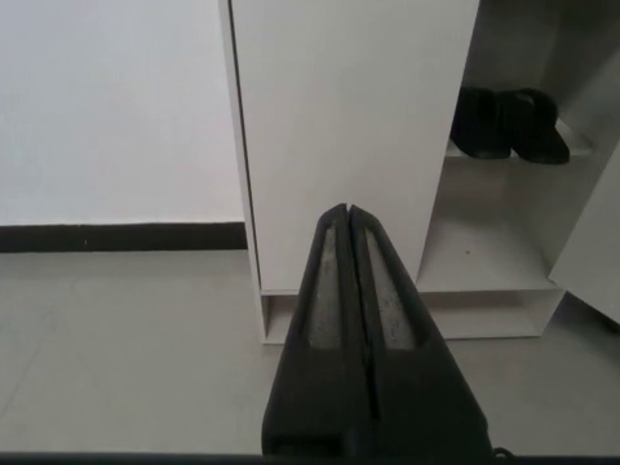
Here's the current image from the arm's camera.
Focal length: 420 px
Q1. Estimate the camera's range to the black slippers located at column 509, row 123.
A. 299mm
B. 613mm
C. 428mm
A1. B. 613mm

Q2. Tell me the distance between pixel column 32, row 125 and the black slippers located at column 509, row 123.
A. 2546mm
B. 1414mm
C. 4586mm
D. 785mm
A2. D. 785mm

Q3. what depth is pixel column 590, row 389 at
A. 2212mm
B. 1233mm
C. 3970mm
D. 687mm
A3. D. 687mm

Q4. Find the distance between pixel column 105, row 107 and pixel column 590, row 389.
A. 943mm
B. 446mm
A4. A. 943mm

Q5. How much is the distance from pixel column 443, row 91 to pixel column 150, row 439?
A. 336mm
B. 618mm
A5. B. 618mm

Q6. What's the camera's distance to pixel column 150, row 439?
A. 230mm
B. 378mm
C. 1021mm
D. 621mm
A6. D. 621mm

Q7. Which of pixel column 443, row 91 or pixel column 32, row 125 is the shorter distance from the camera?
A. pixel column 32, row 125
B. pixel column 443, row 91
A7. B. pixel column 443, row 91

